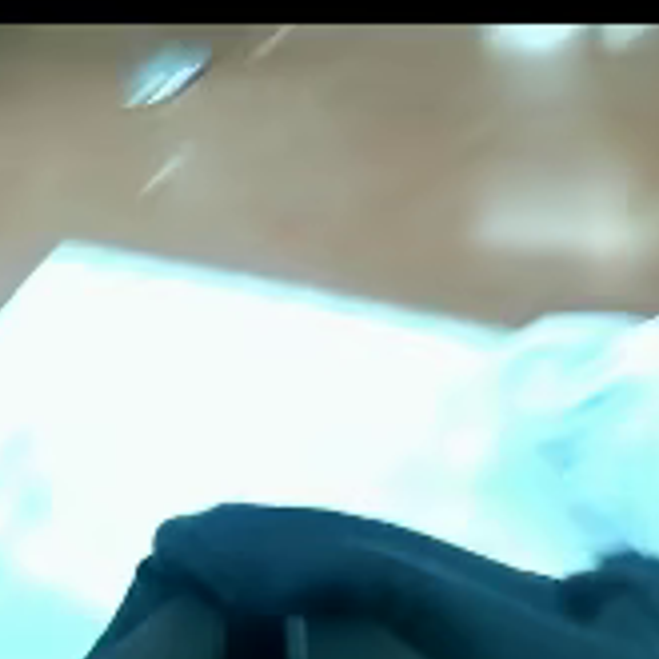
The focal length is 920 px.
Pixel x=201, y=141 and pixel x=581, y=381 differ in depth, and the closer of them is pixel x=581, y=381.
